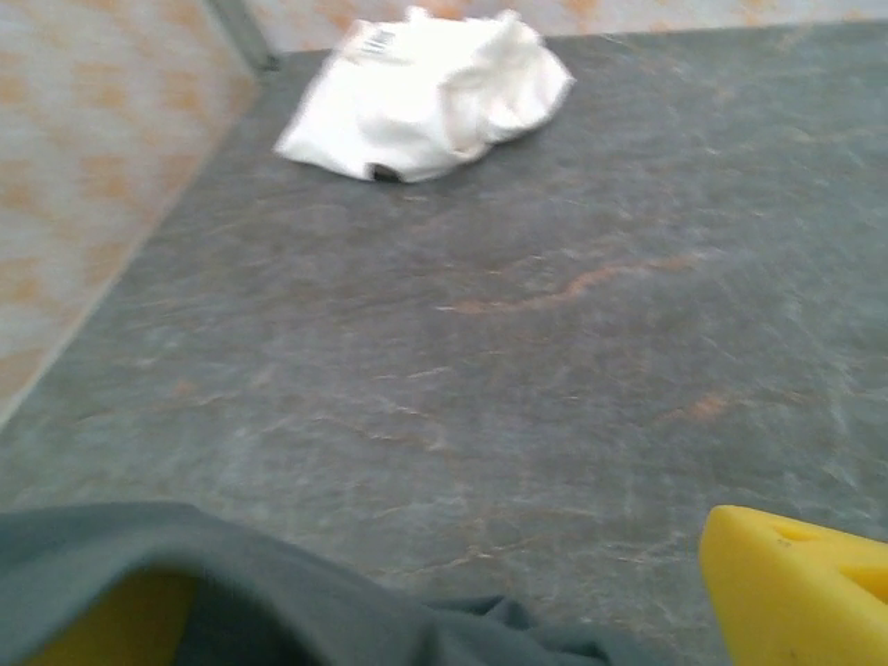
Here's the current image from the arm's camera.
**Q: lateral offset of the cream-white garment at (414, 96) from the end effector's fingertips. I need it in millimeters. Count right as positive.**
-29

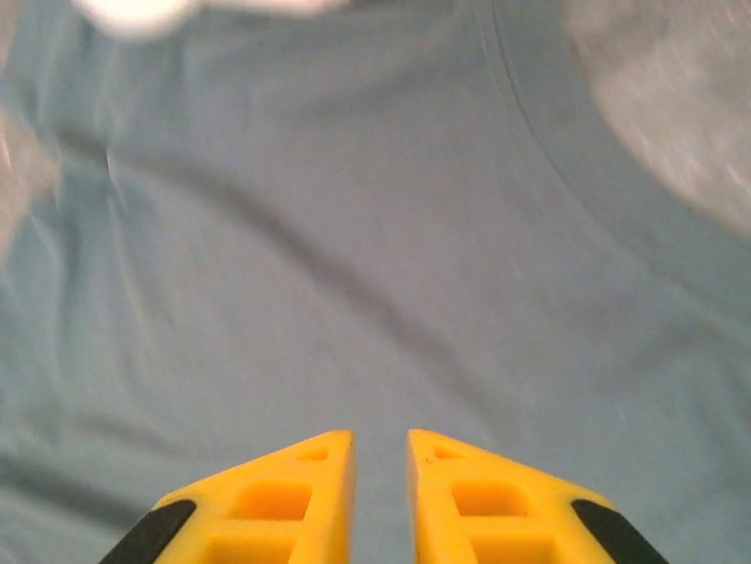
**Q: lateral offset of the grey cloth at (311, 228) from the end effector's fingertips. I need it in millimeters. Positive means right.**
-37

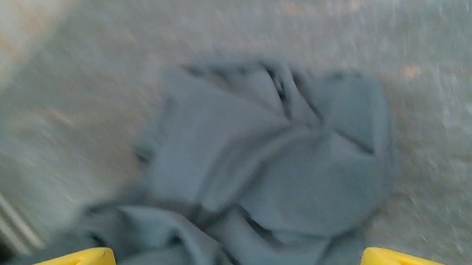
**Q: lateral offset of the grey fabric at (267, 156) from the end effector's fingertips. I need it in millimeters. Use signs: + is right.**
24

